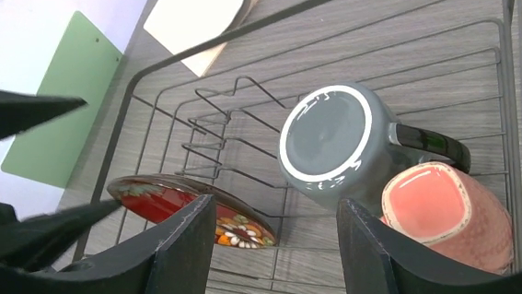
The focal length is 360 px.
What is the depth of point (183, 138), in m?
0.530
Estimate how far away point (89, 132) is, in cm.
73.5
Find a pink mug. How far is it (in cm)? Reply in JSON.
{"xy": [443, 209], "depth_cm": 17.7}
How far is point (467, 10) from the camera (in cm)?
33.3
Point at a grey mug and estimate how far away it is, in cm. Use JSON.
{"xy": [326, 140], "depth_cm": 23.7}
